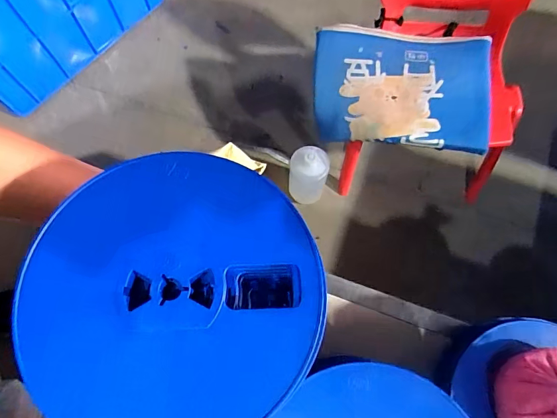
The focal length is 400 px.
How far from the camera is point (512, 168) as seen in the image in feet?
3.436

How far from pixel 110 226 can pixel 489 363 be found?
0.383 meters

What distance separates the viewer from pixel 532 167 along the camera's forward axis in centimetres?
103.7

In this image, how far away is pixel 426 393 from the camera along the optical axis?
294mm

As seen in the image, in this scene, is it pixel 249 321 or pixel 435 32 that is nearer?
pixel 249 321

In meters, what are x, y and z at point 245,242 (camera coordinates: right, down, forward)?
(-0.020, 0.021, 0.248)

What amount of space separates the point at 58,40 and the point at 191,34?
0.354 metres

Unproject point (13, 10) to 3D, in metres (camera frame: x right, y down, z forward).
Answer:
(-0.605, -0.452, 0.921)

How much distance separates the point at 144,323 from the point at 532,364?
1.144ft

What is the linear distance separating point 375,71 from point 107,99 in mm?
771

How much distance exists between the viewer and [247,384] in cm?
22.5

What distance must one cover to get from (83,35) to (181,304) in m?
1.107

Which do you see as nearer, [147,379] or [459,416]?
[147,379]

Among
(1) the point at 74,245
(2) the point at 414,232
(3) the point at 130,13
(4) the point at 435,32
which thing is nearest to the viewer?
(1) the point at 74,245

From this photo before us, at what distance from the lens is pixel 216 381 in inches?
8.89

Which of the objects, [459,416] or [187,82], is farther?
[187,82]

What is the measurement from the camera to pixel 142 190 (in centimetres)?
26.3

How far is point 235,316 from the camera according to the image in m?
0.235

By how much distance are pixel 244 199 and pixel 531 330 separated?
338 millimetres

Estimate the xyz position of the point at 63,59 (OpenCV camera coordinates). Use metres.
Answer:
(-0.568, -0.394, 1.063)

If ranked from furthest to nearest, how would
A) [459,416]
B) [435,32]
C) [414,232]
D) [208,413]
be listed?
[414,232] → [435,32] → [459,416] → [208,413]

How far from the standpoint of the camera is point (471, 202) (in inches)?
37.59

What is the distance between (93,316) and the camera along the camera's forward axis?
23.5cm
